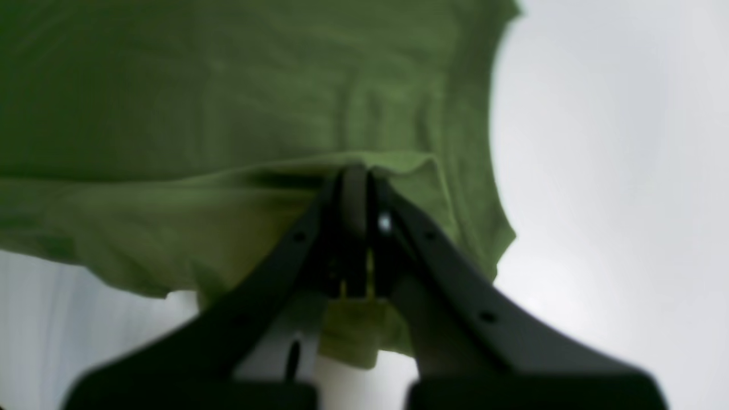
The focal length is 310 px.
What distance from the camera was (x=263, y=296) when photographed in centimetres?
6.4

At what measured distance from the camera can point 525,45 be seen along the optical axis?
7.81 inches

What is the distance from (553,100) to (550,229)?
79 millimetres

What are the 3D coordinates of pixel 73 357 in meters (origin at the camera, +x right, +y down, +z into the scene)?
(-0.231, 0.120, 0.243)

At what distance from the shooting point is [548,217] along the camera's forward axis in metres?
0.183

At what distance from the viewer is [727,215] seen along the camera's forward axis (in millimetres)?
164

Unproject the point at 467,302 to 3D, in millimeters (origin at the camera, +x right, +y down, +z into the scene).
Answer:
(20, 19, 61)

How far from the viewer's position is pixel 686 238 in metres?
0.167

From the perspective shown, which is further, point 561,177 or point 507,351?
point 561,177

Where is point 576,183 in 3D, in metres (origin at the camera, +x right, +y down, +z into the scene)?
(0.123, -0.013, 0.182)

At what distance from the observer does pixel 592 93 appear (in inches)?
7.33

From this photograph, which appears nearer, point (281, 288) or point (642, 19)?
point (281, 288)

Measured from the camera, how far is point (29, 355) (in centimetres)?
25.5

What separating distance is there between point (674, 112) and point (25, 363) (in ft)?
1.650

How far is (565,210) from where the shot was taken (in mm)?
182

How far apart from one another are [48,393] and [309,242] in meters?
0.324

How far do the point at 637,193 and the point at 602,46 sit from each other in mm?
91

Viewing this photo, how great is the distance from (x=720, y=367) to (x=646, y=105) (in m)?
0.144

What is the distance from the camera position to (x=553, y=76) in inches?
7.57

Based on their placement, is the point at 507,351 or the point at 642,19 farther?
the point at 642,19

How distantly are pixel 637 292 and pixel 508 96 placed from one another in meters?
0.133
